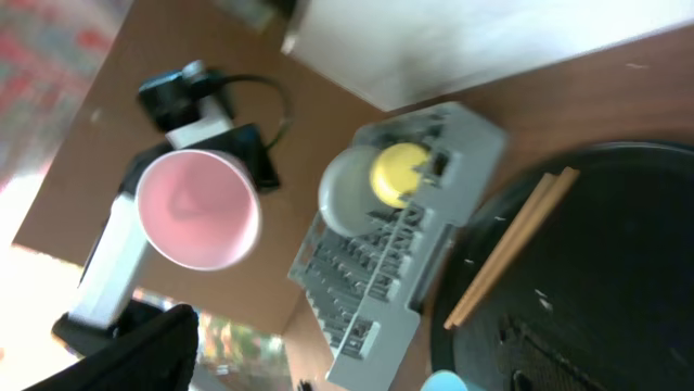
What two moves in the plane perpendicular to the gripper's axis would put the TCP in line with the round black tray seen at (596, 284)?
24 cm to the right, then 14 cm down
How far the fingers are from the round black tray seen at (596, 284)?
34 cm
